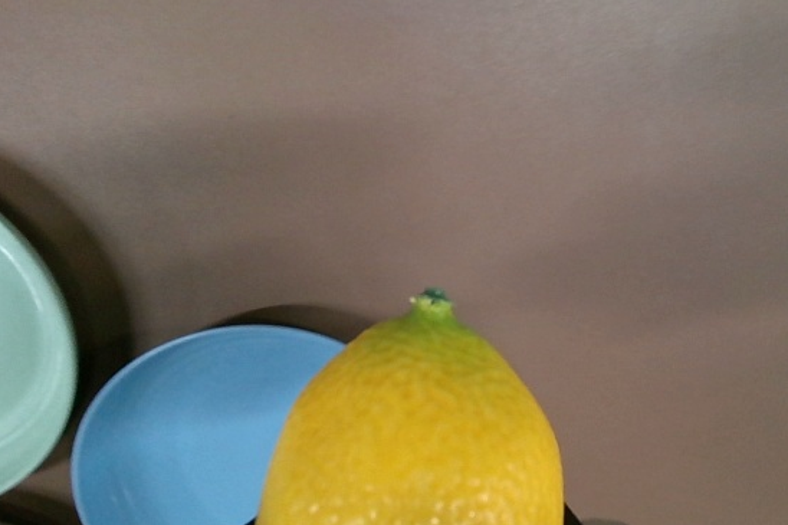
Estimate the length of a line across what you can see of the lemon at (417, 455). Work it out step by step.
Physical size ≈ 5.3 cm
Endpoints: (273, 455), (558, 455)
Apparent size = 558 − 273 = 285 px
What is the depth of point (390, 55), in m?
0.262
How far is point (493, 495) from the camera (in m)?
0.089
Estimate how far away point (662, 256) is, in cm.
30.8
